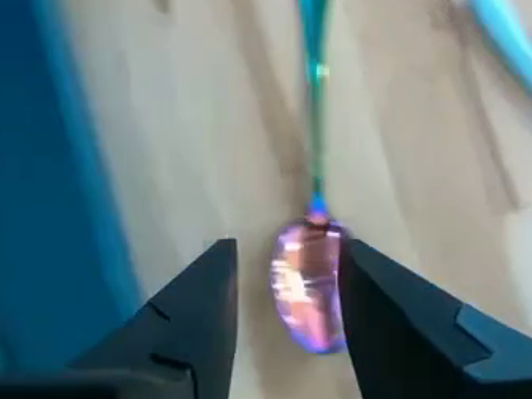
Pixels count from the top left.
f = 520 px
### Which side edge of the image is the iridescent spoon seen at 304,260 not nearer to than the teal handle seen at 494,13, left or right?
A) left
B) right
B

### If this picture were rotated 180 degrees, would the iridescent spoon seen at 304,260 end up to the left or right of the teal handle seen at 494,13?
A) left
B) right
B

